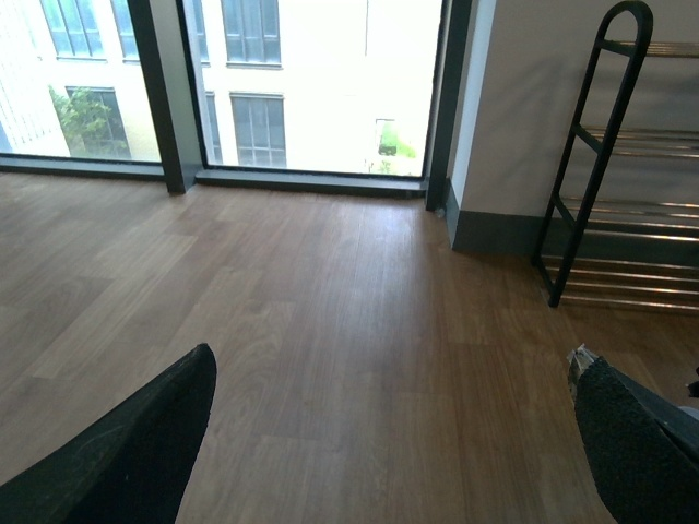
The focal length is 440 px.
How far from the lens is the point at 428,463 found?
2.021 ft

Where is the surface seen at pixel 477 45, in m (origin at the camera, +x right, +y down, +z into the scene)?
(0.297, -0.510, 0.995)

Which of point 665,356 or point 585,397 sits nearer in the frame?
point 585,397

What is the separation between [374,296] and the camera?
94.4 centimetres

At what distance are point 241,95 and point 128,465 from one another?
1.620 metres

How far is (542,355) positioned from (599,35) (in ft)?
1.954

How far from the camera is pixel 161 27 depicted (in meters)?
1.271

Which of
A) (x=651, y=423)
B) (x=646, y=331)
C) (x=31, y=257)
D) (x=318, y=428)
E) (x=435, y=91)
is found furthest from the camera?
(x=435, y=91)

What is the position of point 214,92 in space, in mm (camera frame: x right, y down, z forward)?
(-469, -611, 1517)

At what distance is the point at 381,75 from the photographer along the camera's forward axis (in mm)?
1440

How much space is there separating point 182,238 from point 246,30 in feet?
2.427

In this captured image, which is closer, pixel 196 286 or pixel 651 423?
pixel 651 423

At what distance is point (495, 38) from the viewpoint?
0.868 meters

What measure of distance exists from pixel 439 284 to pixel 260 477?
564 mm

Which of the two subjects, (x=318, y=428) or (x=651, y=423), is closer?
(x=651, y=423)

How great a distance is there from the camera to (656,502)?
7.2 cm

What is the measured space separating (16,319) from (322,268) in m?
0.649

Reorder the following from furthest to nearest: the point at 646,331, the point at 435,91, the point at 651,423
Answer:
the point at 435,91
the point at 646,331
the point at 651,423

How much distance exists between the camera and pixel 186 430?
8.4cm

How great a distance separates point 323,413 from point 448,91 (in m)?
0.939

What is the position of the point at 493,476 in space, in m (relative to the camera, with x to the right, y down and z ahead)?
(0.199, 0.289, 0.597)

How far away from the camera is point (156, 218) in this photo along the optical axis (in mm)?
1269

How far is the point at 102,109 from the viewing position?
157.9 centimetres
